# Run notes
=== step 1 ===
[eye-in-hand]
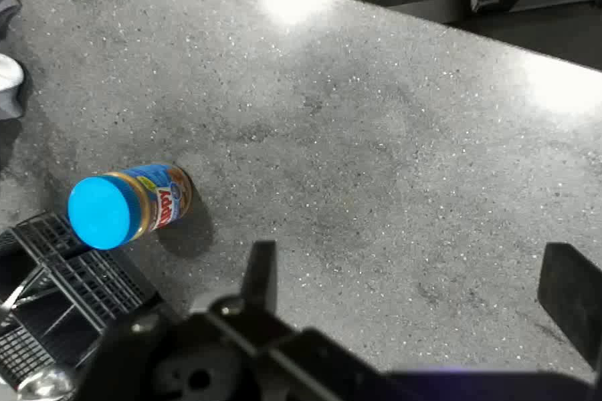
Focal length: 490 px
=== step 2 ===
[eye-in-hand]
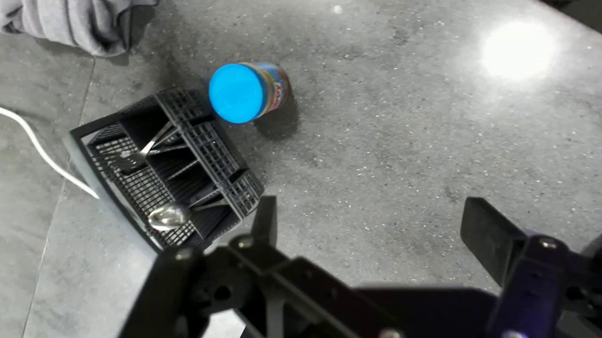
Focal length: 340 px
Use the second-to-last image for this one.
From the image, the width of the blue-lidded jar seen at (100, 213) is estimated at 0.073 m.
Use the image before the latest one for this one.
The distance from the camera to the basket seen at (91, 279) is 0.553 m.
